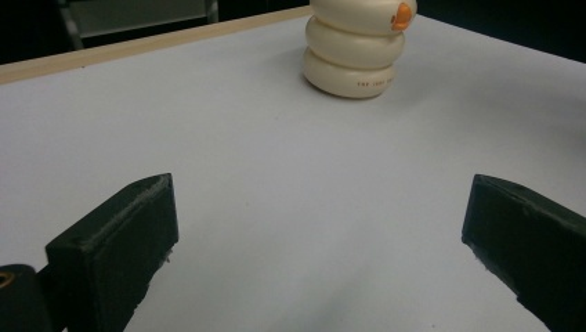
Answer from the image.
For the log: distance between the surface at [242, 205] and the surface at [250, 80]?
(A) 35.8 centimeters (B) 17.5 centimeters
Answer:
B
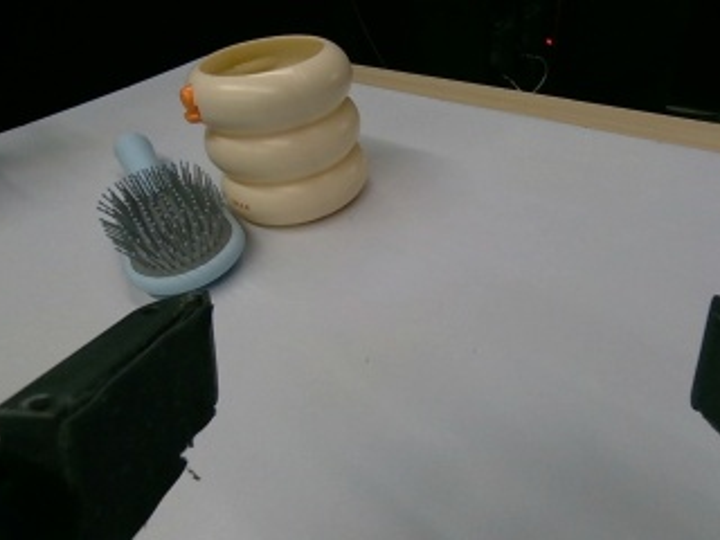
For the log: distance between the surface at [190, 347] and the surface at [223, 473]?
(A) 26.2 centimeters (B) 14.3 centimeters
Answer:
B
